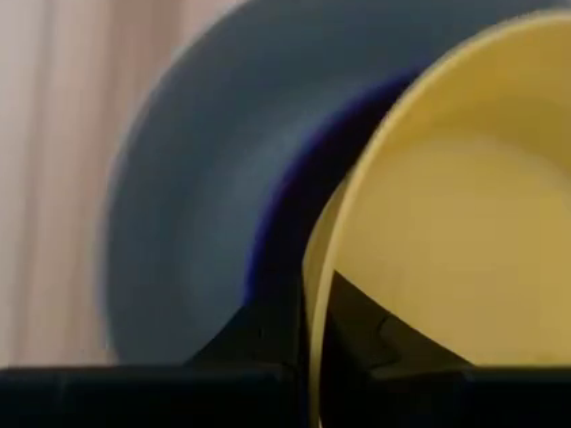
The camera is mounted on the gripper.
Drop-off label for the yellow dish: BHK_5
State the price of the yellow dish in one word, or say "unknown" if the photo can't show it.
Unknown
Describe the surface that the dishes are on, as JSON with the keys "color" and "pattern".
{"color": "pinkish-brown", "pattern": "wood-like stripes"}
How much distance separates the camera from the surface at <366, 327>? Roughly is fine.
About 7 cm from the camera.
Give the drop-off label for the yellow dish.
Drop-off label BHK_5
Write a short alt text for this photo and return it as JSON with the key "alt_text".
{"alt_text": "Close-up from a gripper camera of a yellow dish held above a dark blue dish and a grey-blue plate"}
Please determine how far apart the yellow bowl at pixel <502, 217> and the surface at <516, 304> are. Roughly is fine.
~3 cm
